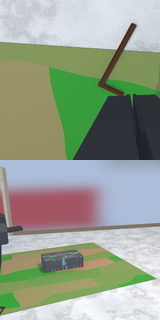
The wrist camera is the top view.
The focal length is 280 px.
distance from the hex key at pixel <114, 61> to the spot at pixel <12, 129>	3.1 in
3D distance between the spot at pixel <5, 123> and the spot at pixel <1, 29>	2.3 in
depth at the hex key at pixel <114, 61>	6.1 in
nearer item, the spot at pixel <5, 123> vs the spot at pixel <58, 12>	the spot at pixel <58, 12>
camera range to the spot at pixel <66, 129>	7.1 in
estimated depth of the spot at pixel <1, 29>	6.2 in
